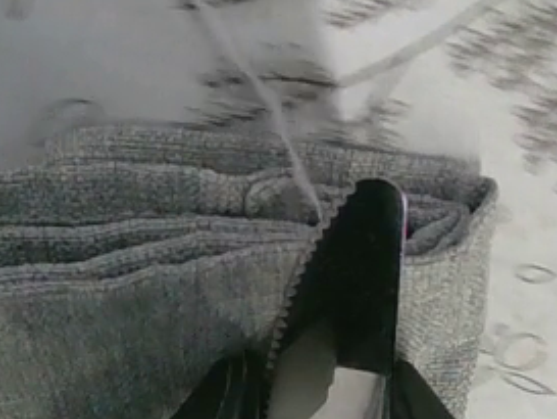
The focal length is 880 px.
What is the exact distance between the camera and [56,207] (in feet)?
0.450

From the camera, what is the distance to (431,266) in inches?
5.28

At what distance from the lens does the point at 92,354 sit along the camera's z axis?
127 mm

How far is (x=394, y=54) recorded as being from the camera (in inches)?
5.29

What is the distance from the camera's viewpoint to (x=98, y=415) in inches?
5.20

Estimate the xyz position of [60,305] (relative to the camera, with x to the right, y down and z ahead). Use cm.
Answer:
(-3.0, 1.3, 12.2)

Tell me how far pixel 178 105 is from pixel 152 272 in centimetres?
2.8

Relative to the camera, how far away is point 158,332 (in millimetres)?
128

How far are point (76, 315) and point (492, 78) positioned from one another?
0.235ft

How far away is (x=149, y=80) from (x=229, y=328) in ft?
0.129

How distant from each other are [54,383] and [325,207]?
4.9 centimetres

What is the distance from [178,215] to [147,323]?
1.9cm

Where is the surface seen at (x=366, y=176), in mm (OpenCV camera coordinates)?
(14, -5, 139)

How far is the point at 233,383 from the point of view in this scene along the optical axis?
12.8 cm

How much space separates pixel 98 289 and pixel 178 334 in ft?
0.048

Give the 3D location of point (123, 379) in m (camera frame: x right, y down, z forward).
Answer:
(-0.023, 0.025, 0.130)

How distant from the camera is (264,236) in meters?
0.134

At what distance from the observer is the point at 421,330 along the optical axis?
0.460ft
